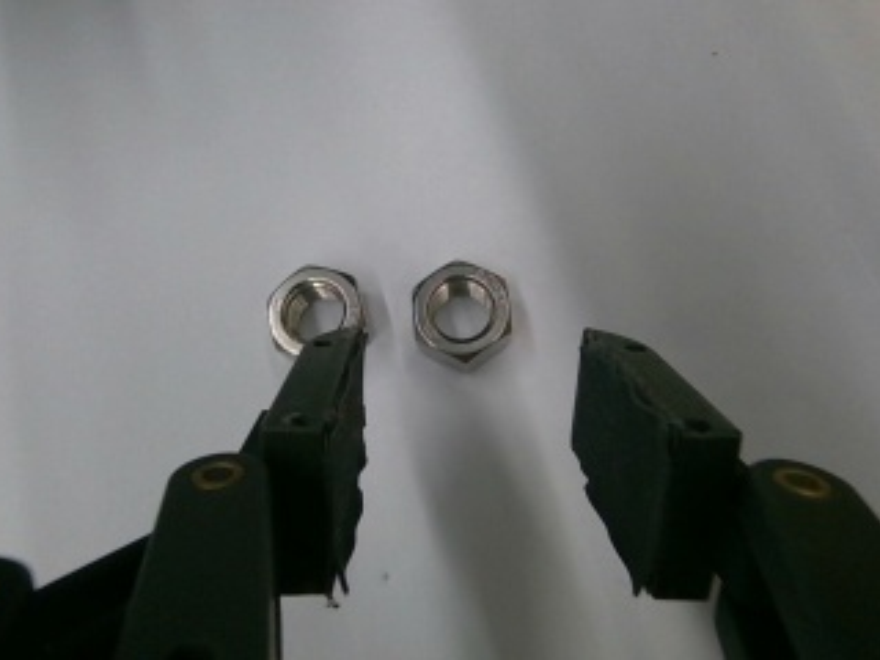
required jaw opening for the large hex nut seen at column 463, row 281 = 2.1 cm
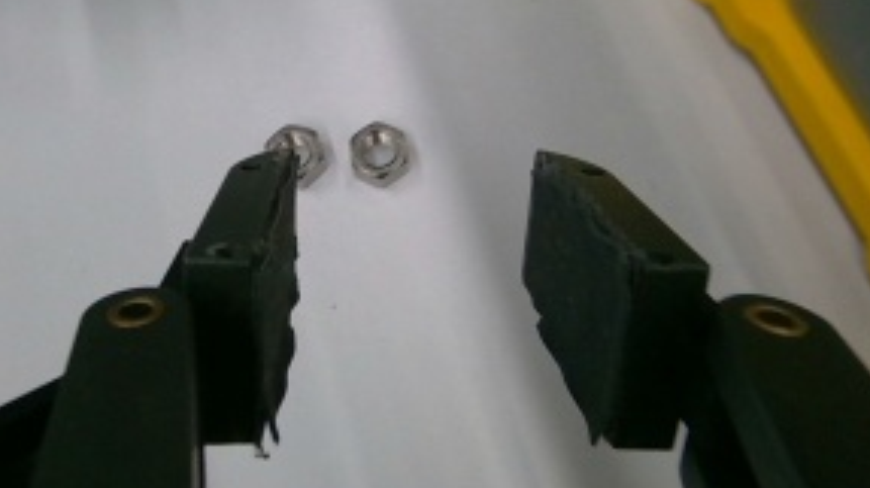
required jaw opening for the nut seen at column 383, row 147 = 2.2 cm
